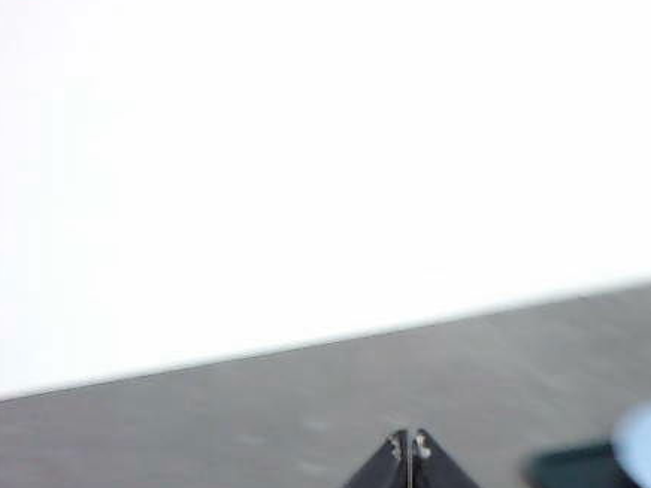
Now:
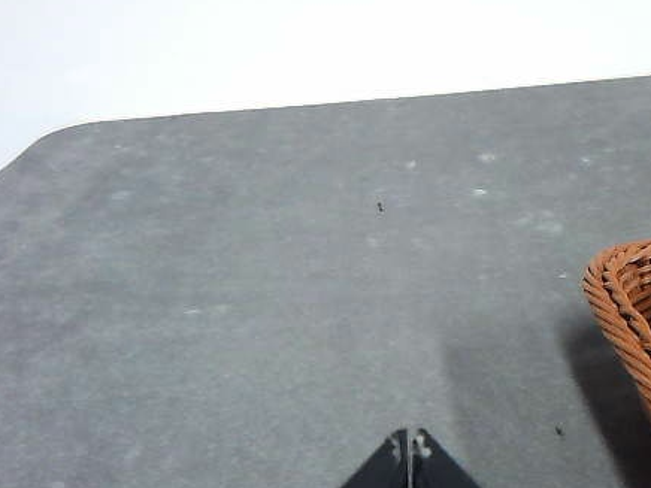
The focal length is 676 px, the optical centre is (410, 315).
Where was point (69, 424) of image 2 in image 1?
out of view
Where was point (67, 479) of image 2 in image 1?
out of view
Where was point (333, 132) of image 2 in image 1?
[155, 395]
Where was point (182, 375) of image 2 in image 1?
out of view
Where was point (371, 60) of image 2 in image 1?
[186, 322]
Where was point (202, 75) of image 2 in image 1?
[21, 353]
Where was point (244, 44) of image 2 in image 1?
[63, 322]
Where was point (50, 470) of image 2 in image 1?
out of view
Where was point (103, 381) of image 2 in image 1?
out of view
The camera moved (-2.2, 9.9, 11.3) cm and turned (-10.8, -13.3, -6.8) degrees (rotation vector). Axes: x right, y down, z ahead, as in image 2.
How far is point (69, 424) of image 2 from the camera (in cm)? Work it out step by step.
Same point in image 1: out of view, so can't triangulate
Depth by eye ~ 32.2 cm
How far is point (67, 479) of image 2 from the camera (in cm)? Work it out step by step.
Same point in image 1: out of view, so can't triangulate
Depth by eye ~ 29.3 cm
